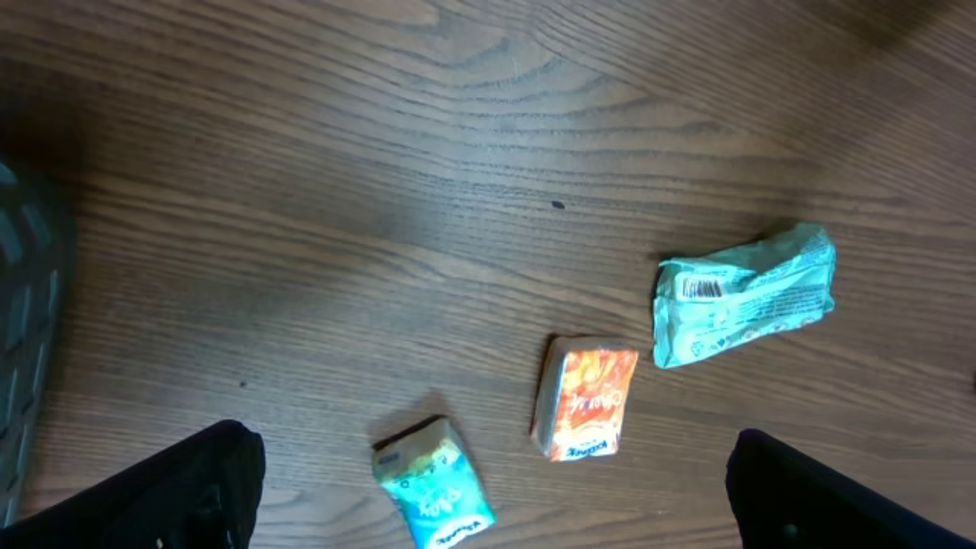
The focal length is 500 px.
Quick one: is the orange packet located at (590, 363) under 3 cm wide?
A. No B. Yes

A.

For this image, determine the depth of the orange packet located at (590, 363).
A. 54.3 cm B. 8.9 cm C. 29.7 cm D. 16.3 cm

C.

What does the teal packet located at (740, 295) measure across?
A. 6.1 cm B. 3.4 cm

A.

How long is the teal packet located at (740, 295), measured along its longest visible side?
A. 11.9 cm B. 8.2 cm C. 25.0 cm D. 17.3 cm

A.

